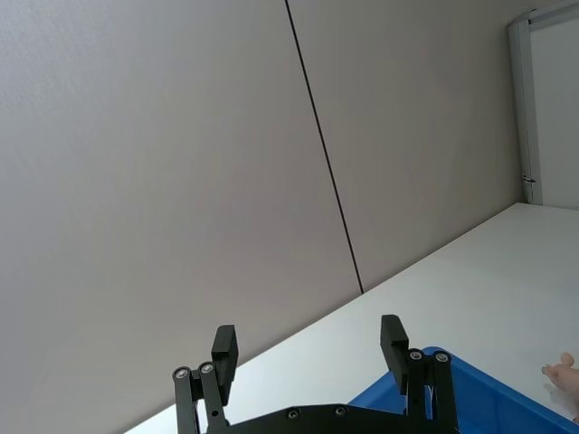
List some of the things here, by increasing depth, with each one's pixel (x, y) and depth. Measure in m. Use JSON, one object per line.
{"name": "blue plastic bin", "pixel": [485, 405], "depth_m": 0.312}
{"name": "whiteboard", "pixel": [555, 49], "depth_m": 0.608}

